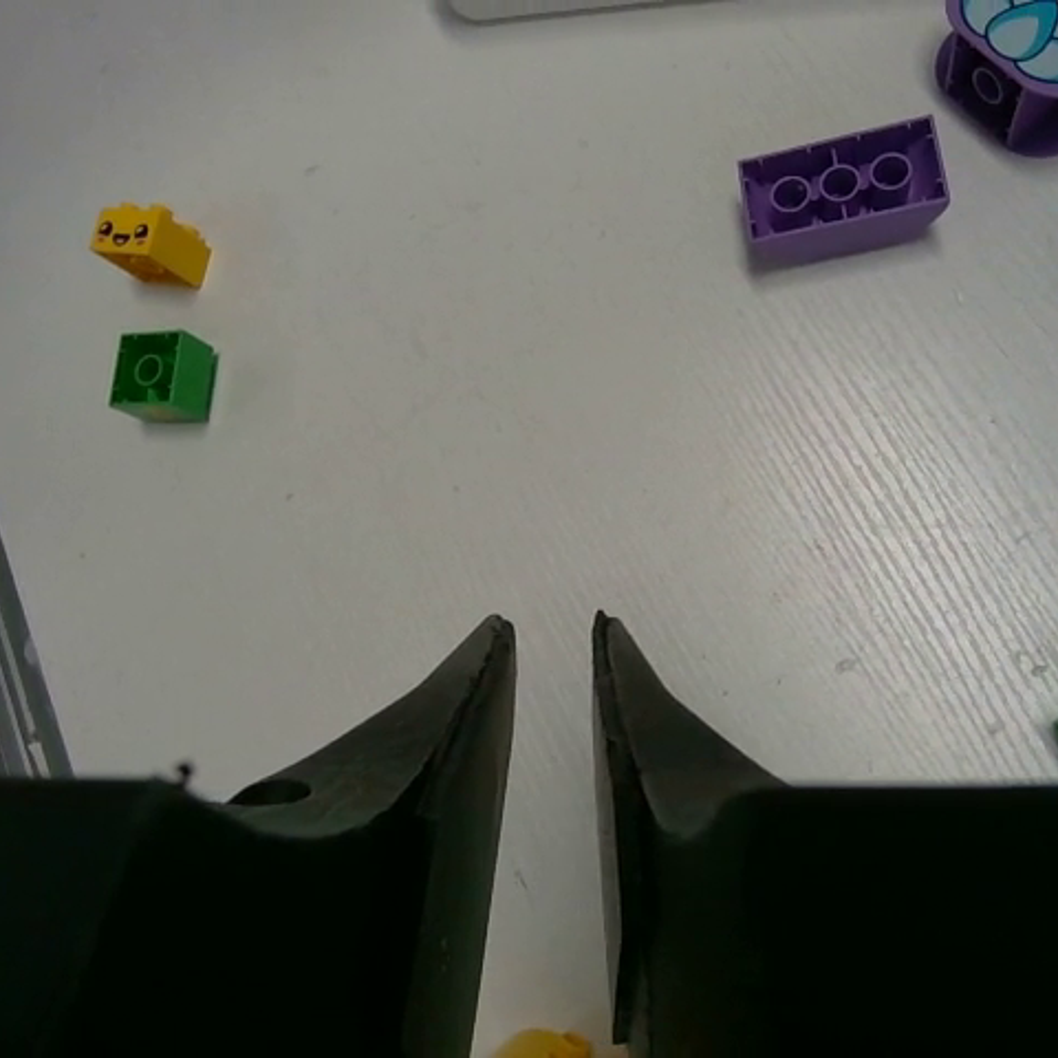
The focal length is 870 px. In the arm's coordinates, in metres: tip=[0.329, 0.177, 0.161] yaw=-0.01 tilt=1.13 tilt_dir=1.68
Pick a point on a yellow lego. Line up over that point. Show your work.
Yellow lego: at (144, 241)
Where the gripper would land: (679, 687)
Gap right in the image: about -0.210 m
Gap up in the image: about 0.179 m
Image right, in the arm's axes = (cos(yaw), sin(yaw)) = (cos(-0.01), sin(-0.01)) = (1.000, -0.010)
Image up, in the arm's axes = (-sin(yaw), cos(yaw)) = (0.010, 1.000)
Move = gap right * image right + gap up * image up = -0.210 * (1.000, -0.010) + 0.179 * (0.010, 1.000) = (-0.208, 0.181) m
Goal = tip + move = (0.329, 0.177) + (-0.208, 0.181) = (0.121, 0.358) m
Length of the move = sqrt((-0.208)^2 + 0.181^2) = 0.276 m
Already lined up (within 0.02 m)? 0.276 >= 0.02, so no
